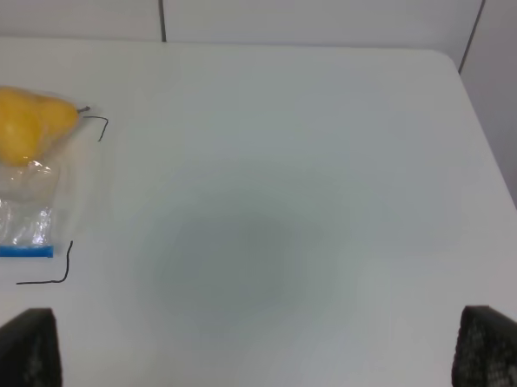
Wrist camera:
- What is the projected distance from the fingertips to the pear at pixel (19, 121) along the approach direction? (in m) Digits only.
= 0.395
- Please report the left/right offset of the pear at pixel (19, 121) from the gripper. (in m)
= 0.196 to the left
